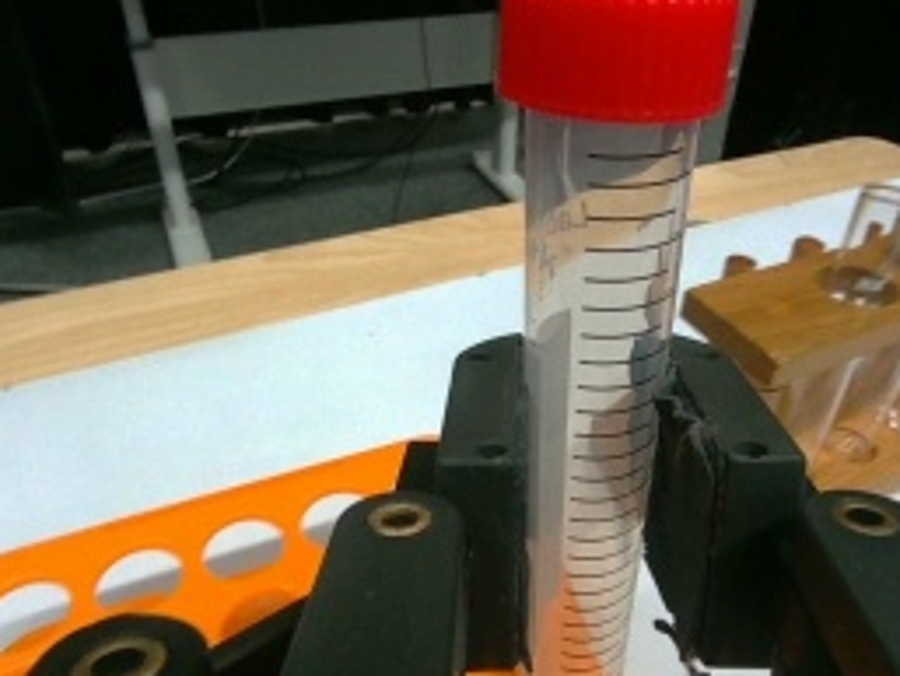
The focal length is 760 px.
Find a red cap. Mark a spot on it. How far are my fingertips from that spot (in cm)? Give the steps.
Where the fingertips would meet: at (579, 426), depth ≈ 11.4 cm
Red cap: at (614, 26), depth ≈ 5.7 cm
Forward = object depth - fingertip depth = 5.7 - 11.4 = -5.7 cm
Right of the fingertips ≈ -0.2 cm
Down from the fingertips ≈ -3.4 cm
Distance = √(forward² + right² + down²) = √((-5.7)² + (-0.2)² + (-3.4)²) = 6.6 cm
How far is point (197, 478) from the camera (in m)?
0.253
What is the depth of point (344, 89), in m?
1.642
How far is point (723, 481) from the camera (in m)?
0.074
